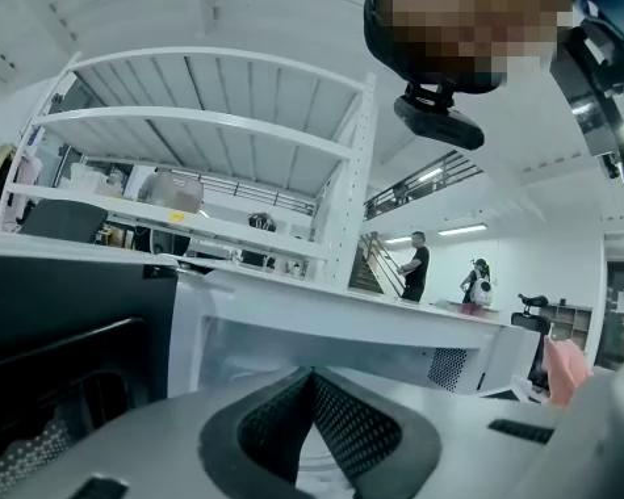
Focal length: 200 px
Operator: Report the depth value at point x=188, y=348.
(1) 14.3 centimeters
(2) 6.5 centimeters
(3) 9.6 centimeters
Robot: (3) 9.6 centimeters
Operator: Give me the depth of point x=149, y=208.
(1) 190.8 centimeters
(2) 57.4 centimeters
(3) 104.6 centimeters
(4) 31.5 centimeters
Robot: (2) 57.4 centimeters
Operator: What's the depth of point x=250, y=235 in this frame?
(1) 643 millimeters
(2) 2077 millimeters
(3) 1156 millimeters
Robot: (1) 643 millimeters
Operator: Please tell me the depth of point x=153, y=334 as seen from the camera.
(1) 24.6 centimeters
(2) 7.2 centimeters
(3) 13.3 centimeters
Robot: (2) 7.2 centimeters
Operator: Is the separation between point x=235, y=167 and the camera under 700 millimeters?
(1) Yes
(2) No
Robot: (2) No
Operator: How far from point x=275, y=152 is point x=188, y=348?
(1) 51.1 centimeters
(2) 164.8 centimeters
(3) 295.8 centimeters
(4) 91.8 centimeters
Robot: (4) 91.8 centimeters
